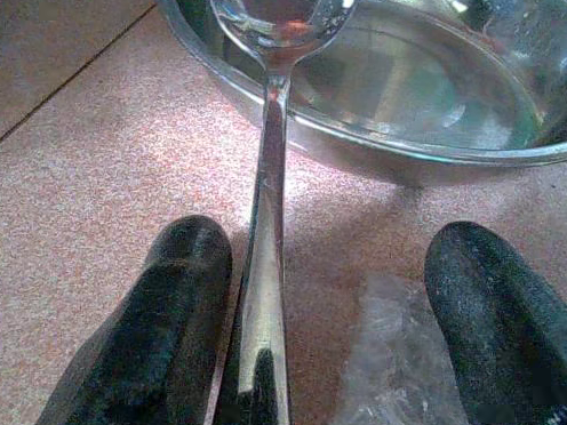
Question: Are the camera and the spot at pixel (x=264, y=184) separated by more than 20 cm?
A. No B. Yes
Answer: A

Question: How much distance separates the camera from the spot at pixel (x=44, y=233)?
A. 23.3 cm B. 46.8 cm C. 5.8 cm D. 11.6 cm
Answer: D

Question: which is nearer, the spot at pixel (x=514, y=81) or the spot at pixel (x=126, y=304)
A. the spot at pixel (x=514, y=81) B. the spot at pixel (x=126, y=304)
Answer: B

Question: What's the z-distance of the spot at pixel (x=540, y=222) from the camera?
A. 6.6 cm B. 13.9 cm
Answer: B

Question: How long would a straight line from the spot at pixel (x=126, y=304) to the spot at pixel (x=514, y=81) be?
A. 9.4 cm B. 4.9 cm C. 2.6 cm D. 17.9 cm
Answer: D

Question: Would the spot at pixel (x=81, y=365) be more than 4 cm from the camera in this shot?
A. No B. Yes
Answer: B

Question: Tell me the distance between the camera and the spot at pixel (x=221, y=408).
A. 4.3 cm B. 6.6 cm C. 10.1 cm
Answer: B

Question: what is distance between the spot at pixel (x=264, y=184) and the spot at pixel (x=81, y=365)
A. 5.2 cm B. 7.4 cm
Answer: A

